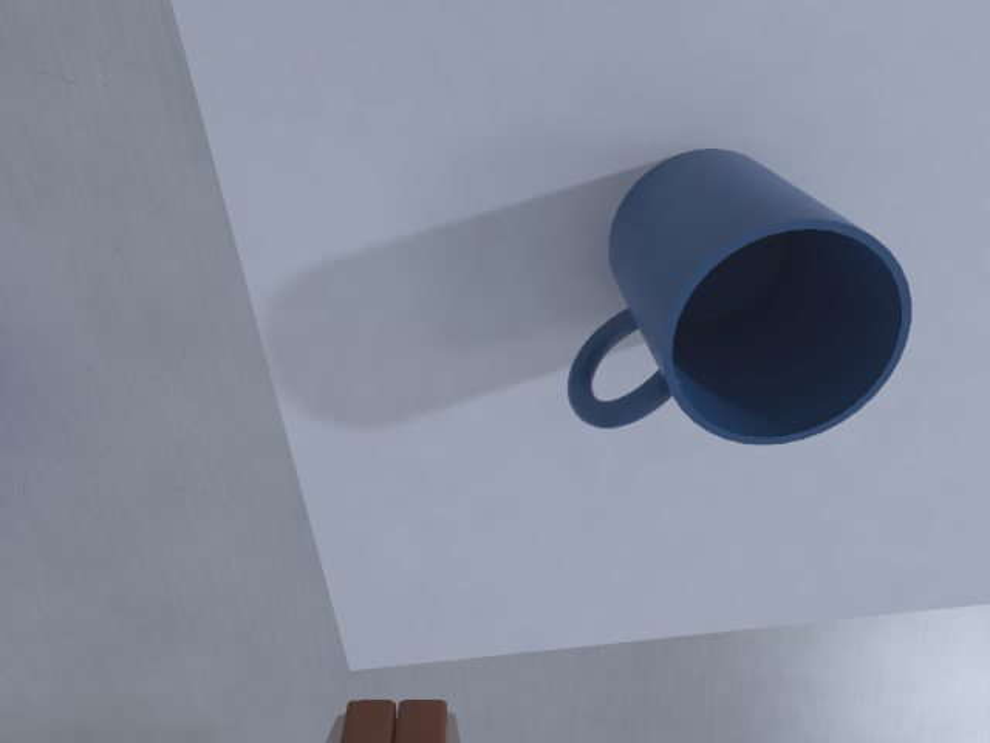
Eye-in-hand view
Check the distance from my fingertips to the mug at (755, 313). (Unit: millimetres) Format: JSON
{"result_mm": 261}
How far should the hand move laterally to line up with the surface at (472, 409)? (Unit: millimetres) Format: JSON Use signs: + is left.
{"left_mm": -8}
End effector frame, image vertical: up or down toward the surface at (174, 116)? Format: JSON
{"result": "up"}
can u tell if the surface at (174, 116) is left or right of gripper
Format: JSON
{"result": "left"}
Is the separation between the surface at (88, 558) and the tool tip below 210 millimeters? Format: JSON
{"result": false}
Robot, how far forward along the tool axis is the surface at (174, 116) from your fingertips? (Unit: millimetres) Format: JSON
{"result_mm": 234}
